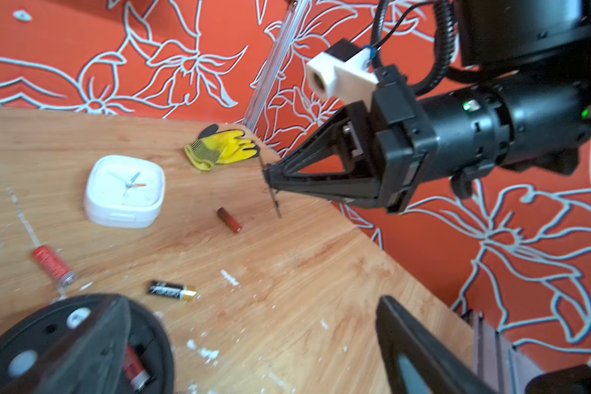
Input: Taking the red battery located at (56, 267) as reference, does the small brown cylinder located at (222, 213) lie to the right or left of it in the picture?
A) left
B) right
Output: B)
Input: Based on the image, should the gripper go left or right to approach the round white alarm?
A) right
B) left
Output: B)
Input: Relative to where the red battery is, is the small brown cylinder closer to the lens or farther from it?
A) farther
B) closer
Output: A)
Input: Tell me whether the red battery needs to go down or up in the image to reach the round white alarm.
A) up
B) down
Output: A)
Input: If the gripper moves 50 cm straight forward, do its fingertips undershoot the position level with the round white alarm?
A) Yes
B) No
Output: B)
